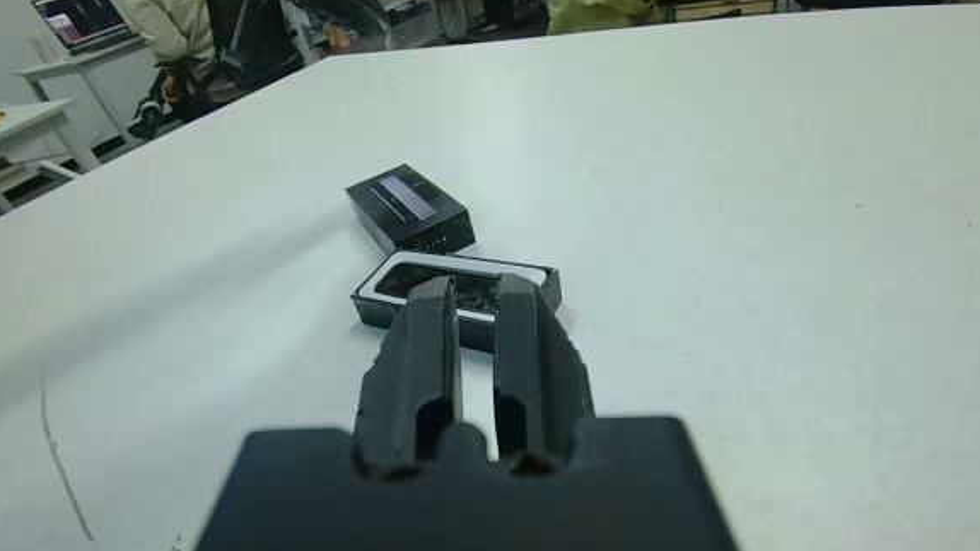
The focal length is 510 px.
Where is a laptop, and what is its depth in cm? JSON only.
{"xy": [81, 16], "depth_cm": 234.0}
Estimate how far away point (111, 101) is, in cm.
248.8
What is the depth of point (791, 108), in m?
0.387
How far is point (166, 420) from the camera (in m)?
0.264
